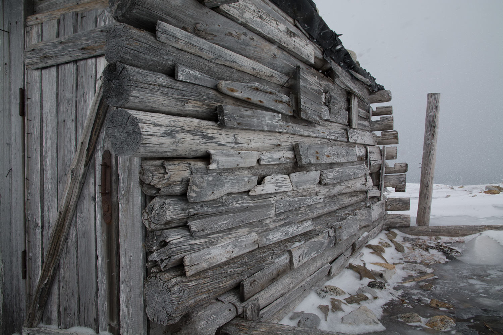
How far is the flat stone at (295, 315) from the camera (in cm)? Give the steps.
Edges: (289, 319), (304, 311)
Physical size ≈ 16.5 cm
Apparent size = √((304 − 289)² + (319 − 311)²) = 17 px
Focal length ≈ 270 px
Depth = focal length × physical size ÷ apparent size = 270 × 16.5 ÷ 17 = 262.1 cm
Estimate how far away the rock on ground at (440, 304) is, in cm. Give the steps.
Edges: (430, 300), (451, 307)
Physical size ≈ 24.4 cm
Apparent size = √((451 − 430)² + (307 − 300)²) = 22 px
Depth = focal length × physical size ÷ apparent size = 270 × 24.4 ÷ 22 = 299.5 cm
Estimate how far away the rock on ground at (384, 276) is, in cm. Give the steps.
Edges: (371, 272), (395, 272)
Physical size ≈ 32.6 cm
Apparent size = 395 − 371 = 24 px
Depth = focal length × physical size ÷ apparent size = 270 × 32.6 ÷ 24 = 366.8 cm
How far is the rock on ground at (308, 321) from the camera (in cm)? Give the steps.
Edges: (298, 321), (320, 321)
Physical size ≈ 20.7 cm
Apparent size = 320 − 298 = 22 px
Depth = focal length × physical size ÷ apparent size = 270 × 20.7 ÷ 22 = 254.0 cm
